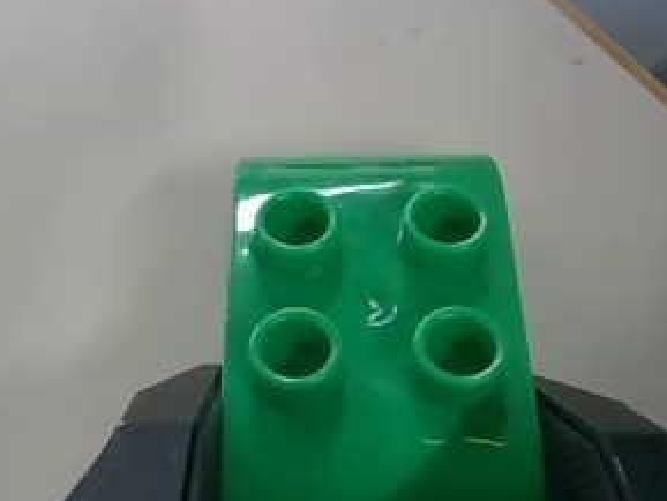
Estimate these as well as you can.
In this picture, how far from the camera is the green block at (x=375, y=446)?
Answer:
3.3 in
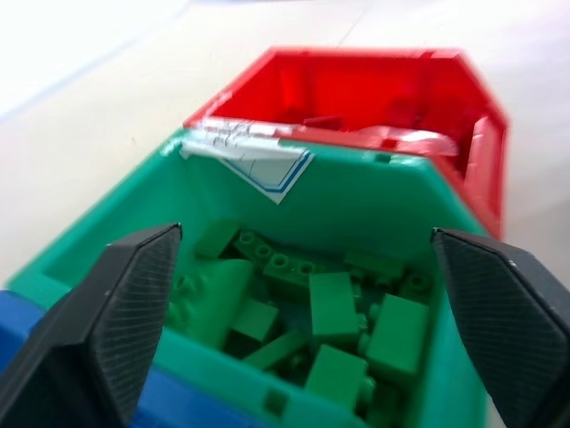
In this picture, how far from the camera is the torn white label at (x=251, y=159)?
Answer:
7.6 in
